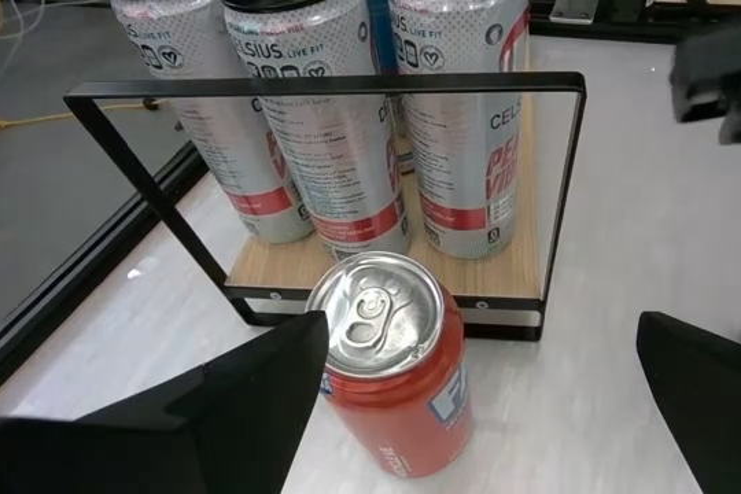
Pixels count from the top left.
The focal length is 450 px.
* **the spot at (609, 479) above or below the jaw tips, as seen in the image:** Below.
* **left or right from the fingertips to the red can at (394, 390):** Left.
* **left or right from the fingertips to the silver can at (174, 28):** Left.
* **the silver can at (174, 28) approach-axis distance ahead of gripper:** 108 millimeters.
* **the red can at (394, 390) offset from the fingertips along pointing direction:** 31 millimeters.
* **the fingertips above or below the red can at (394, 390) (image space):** Above.
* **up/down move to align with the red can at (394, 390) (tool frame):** Down by 42 millimeters.
